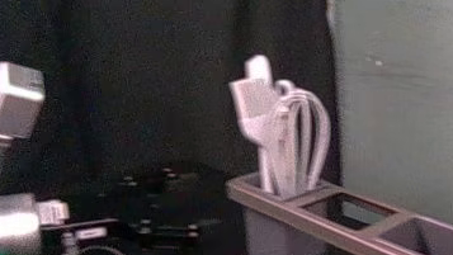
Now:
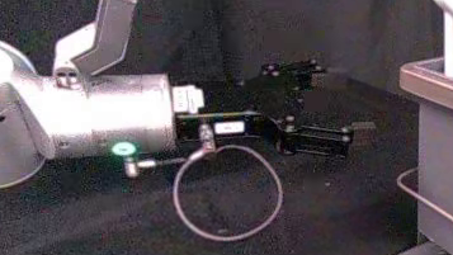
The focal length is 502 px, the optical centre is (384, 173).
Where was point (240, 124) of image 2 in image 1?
[100, 230]
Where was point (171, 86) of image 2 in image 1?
[37, 203]
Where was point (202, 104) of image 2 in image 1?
[66, 216]
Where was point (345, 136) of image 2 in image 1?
[193, 232]
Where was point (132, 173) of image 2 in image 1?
out of view
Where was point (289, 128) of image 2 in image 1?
[145, 230]
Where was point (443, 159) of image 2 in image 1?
[264, 247]
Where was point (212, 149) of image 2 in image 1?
[75, 252]
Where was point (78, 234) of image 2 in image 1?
out of view
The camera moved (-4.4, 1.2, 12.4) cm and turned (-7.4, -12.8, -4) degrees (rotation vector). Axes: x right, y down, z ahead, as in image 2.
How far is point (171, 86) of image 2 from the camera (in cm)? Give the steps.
Same point in image 1: (37, 203)
Lens distortion: too large to triangulate
Depth ≈ 35.7 cm
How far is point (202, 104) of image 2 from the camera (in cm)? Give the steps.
Same point in image 1: (66, 216)
Lens distortion: too large to triangulate
Depth ≈ 36.2 cm
